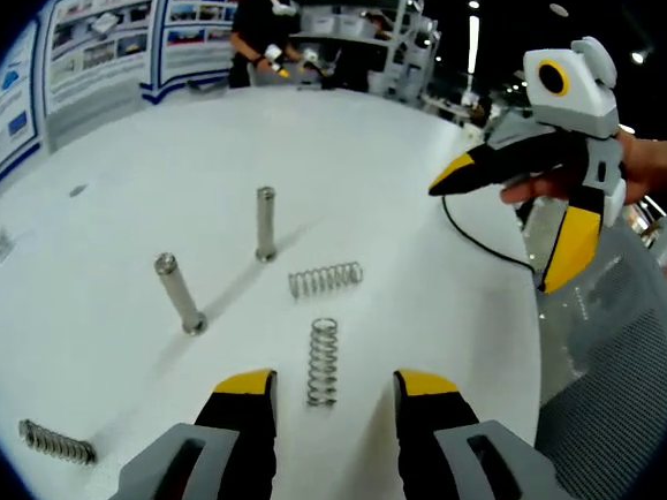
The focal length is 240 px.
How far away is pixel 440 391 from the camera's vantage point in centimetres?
7.7

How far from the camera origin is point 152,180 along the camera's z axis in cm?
24.3

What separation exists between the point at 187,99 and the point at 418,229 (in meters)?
0.93

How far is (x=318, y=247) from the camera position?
20.3 cm

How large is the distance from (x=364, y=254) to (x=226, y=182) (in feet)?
0.58

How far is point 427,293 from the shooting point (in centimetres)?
18.6

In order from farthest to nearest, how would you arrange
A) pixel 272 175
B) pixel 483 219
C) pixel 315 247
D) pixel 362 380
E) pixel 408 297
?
pixel 483 219, pixel 272 175, pixel 315 247, pixel 408 297, pixel 362 380

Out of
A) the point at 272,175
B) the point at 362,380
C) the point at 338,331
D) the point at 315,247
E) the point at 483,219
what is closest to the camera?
the point at 362,380

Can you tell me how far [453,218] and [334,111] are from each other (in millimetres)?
553

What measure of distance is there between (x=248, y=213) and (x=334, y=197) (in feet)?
0.32

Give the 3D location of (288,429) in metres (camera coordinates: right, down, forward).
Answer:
(-0.023, 0.091, 0.099)

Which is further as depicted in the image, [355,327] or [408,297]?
[408,297]

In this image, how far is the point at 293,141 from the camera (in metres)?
0.39

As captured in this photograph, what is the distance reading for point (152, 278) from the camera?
0.15m

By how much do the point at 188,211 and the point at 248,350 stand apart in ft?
0.52

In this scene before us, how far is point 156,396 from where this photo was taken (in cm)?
9.1

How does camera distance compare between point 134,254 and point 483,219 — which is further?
point 483,219

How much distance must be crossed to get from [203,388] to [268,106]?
2.351 feet

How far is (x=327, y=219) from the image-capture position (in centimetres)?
23.4

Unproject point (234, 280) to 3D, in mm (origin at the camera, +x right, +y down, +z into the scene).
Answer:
(-70, 21, 163)

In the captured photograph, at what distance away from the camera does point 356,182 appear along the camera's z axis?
0.30 m

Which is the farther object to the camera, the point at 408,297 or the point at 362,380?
the point at 408,297

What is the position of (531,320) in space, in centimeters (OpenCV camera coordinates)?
(20.0, 6.9, 17.9)
